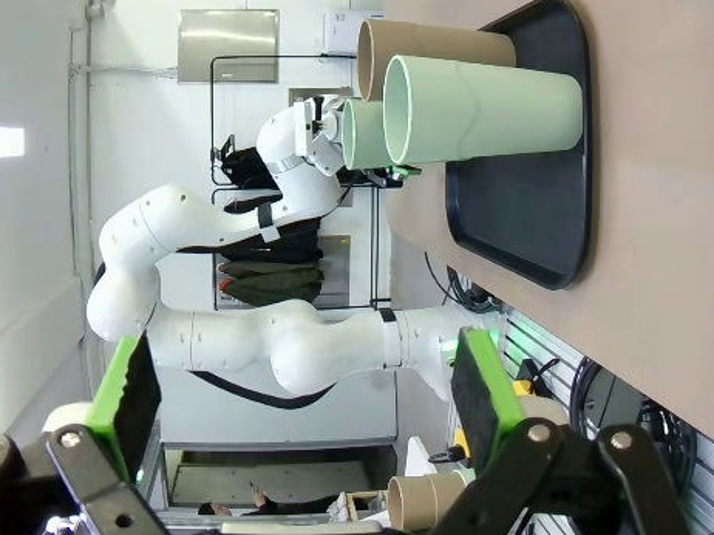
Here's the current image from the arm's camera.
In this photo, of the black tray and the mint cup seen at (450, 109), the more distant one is the black tray.
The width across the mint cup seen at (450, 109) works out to 70mm.
